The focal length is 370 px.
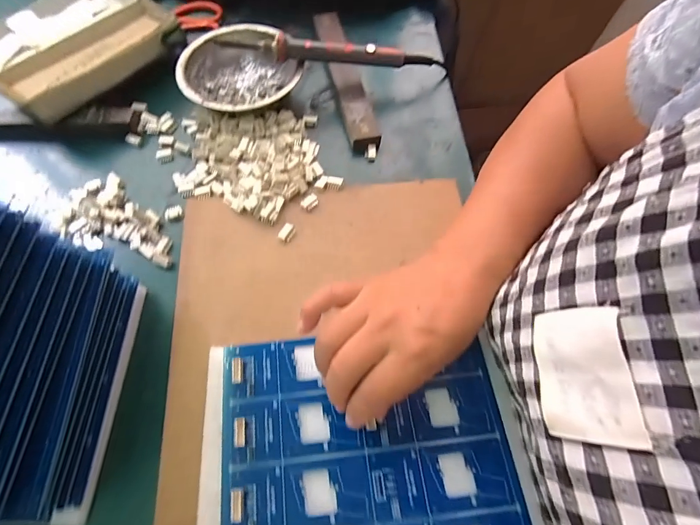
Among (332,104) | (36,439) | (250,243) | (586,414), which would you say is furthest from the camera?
(332,104)

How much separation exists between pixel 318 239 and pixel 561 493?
24.0cm

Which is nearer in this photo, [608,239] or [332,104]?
[608,239]

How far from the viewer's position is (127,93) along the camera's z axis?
38.5 cm

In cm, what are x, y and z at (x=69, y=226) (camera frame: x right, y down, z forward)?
(-25.6, -3.3, 31.8)

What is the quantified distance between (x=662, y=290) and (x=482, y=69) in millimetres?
850

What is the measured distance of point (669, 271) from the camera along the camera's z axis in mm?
154

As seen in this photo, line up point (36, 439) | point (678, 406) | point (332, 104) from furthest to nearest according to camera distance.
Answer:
point (332, 104)
point (36, 439)
point (678, 406)

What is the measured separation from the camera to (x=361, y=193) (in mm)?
355

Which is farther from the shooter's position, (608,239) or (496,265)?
(496,265)

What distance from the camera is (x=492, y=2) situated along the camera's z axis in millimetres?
740

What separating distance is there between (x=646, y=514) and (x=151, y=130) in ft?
1.52

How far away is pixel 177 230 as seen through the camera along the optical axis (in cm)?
33.3

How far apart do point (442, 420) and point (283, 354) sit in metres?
0.12

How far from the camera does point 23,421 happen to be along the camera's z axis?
19.7 centimetres

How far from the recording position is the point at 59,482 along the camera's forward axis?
0.22 meters

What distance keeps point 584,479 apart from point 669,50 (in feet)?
0.71

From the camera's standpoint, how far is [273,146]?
36.3cm

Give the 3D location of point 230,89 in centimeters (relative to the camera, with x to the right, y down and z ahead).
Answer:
(-13.1, -18.9, 39.1)

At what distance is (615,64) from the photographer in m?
0.28

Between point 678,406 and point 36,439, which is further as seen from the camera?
point 36,439

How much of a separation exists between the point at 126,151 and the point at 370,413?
35.5 centimetres

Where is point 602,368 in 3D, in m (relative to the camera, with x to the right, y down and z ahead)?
(0.110, 0.046, 0.167)
